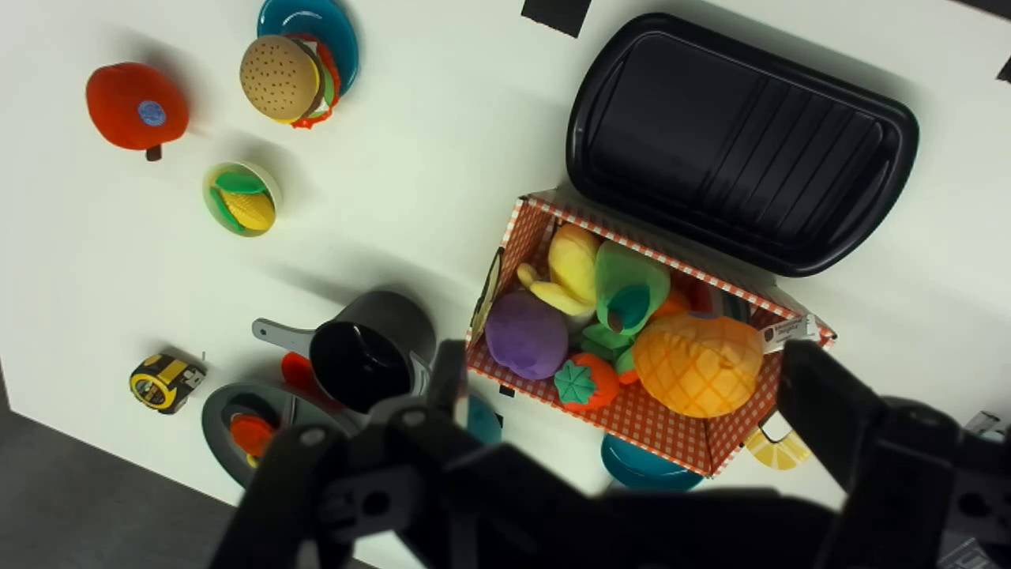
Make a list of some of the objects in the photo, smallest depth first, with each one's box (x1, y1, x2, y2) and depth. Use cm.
1. orange plush pineapple: [633, 313, 762, 418], 42.7 cm
2. black tray: [566, 14, 919, 277], 46.7 cm
3. toy hamburger: [240, 35, 340, 129], 47.7 cm
4. purple plush toy: [484, 291, 568, 380], 49.2 cm
5. plush strawberry: [554, 353, 620, 411], 49.7 cm
6. red checkered box: [467, 190, 809, 477], 53.7 cm
7. blue plate: [601, 435, 703, 492], 65.6 cm
8. yellow tape measure: [130, 353, 205, 414], 72.7 cm

